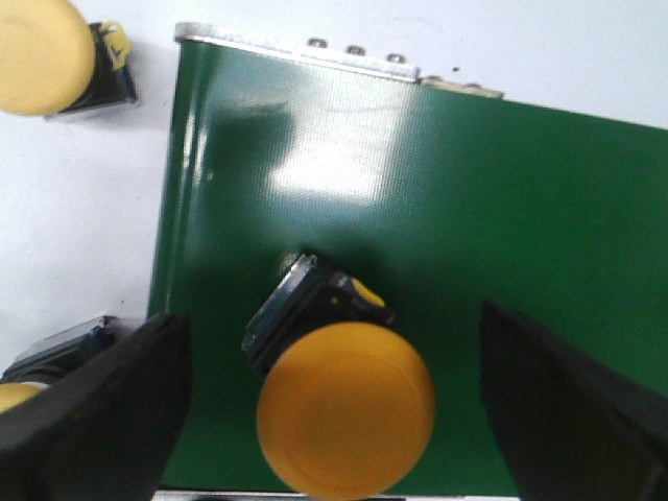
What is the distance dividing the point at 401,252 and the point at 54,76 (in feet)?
0.41

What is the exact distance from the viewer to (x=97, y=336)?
0.22 meters

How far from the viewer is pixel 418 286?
18.6 cm

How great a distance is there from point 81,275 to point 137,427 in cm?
16.9

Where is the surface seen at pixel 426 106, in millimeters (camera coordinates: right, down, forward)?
(31, -41, 177)

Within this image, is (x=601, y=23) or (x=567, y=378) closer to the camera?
(x=567, y=378)

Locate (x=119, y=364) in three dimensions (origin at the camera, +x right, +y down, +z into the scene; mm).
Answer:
(-36, 23, 86)

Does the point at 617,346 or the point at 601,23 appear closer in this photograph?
the point at 617,346

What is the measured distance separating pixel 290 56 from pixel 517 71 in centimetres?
13.4

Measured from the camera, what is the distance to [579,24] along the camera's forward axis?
9.88 inches

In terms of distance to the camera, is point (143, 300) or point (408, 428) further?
point (143, 300)

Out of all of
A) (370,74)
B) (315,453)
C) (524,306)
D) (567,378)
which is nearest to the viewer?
(567,378)

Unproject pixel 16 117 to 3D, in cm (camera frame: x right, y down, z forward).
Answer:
(-13.6, -4.7, 22.1)

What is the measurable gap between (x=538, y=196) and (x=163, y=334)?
0.14 metres

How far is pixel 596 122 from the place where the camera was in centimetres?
18.7

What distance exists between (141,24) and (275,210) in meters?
0.11

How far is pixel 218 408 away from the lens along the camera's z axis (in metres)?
0.18

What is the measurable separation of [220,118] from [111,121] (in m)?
0.09

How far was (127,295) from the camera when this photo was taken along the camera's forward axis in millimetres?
239

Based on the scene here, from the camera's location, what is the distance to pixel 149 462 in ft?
0.30

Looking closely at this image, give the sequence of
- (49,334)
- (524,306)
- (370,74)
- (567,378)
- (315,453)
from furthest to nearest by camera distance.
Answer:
(49,334) → (524,306) → (370,74) → (315,453) → (567,378)

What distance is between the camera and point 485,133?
181mm

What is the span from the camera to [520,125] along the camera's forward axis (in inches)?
7.20
